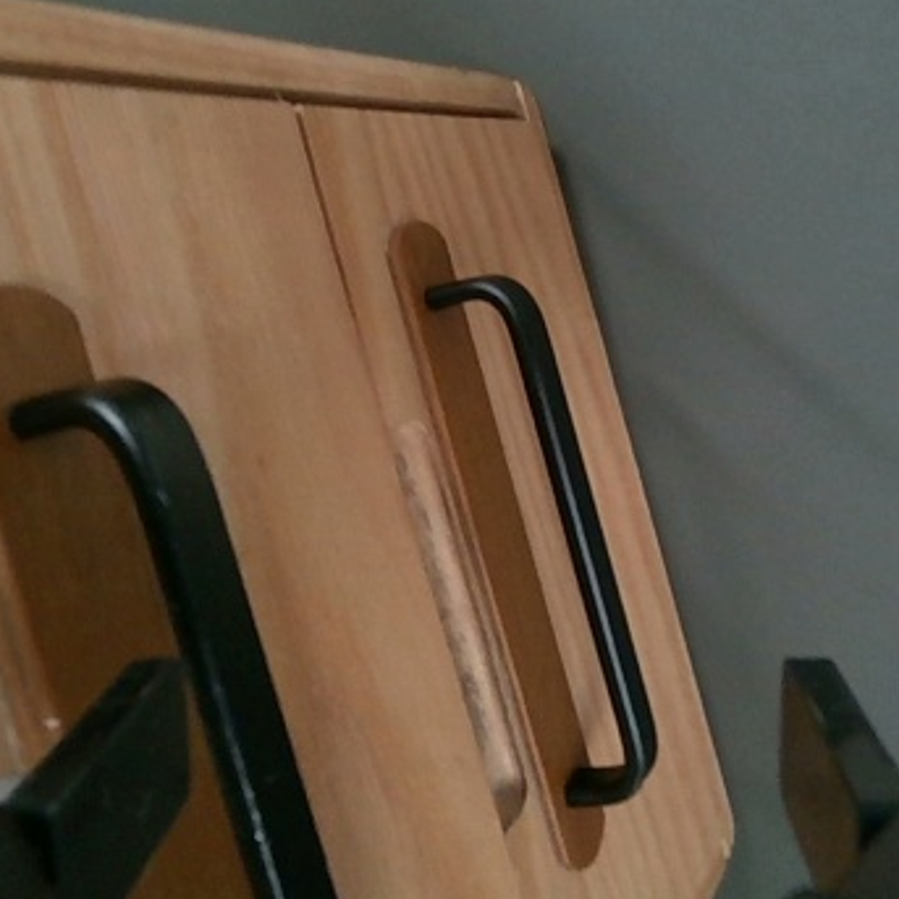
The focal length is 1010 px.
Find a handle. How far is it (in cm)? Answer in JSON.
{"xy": [132, 418], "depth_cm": 17.0}
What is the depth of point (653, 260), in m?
0.418
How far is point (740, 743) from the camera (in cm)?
43.8
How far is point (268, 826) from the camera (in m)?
0.169
